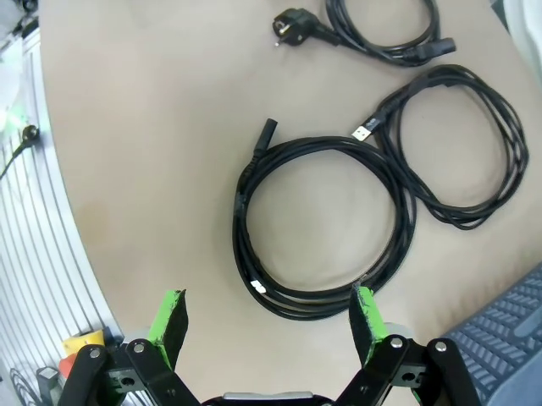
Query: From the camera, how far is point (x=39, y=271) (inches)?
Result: 17.5 inches
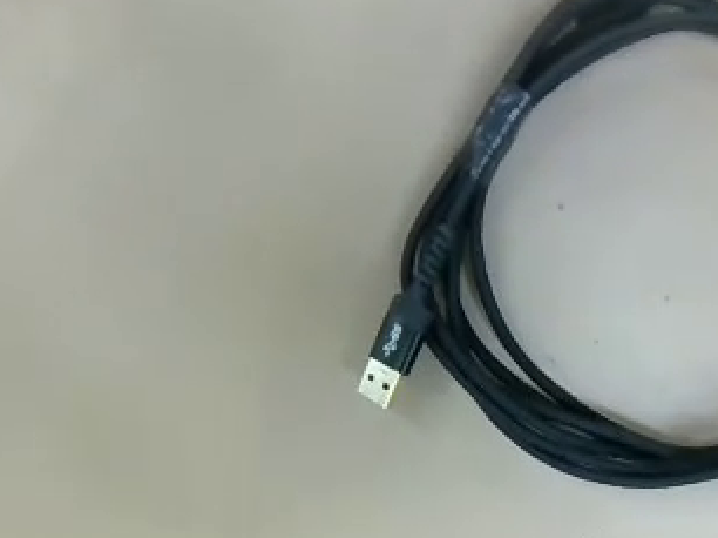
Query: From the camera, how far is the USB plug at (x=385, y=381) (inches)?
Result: 10.1 inches
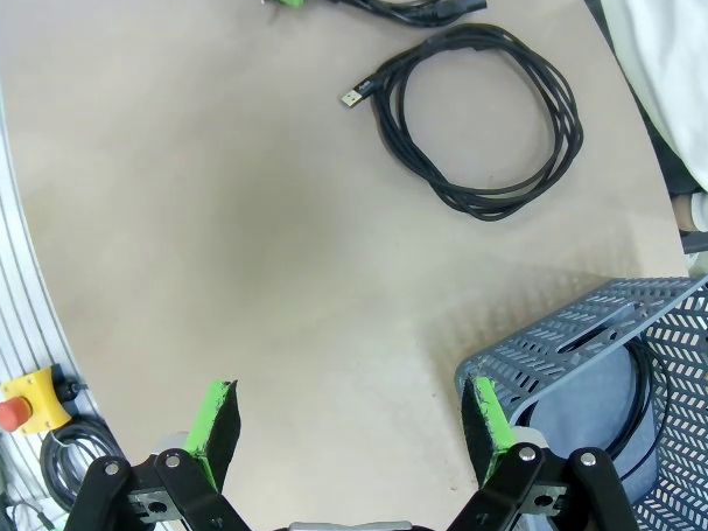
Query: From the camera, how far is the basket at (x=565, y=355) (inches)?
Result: 9.8 inches
